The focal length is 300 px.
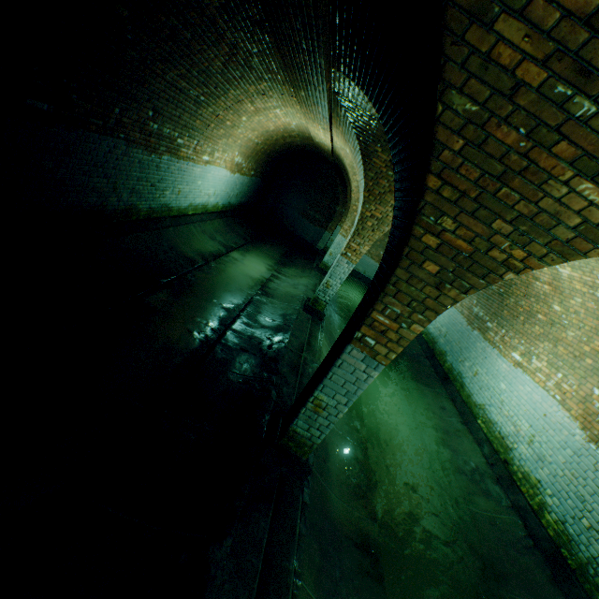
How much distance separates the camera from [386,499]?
4727 mm

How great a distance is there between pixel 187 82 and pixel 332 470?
22.9ft

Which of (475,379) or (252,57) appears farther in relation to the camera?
(475,379)

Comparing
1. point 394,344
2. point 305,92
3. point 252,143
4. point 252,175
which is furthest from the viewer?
point 252,175

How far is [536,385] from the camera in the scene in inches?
258

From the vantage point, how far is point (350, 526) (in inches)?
150

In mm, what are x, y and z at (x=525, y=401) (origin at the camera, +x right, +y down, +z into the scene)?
(4976, 2256, 6594)

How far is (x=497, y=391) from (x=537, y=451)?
1755 millimetres

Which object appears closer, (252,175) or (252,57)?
(252,57)

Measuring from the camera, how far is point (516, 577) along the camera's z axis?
4.46 metres

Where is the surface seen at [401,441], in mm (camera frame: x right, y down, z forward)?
(2165, 2996, 6328)

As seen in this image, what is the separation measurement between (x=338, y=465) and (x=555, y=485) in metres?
4.05

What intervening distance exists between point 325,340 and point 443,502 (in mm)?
3900

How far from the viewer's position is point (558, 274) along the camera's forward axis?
6.37 meters

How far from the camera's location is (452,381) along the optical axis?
9.12 m

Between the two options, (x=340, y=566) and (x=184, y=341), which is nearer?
(x=340, y=566)

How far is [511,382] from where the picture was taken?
23.6 ft

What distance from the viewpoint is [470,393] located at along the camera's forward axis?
820cm

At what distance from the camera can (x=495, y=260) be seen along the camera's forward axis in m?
2.38

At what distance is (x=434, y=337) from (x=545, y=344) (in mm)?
4565

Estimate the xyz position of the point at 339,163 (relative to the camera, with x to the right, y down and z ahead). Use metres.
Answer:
(1.76, -6.03, 13.27)

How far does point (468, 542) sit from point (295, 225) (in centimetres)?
1556

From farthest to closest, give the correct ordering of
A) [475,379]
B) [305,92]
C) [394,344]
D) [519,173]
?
[475,379], [305,92], [394,344], [519,173]
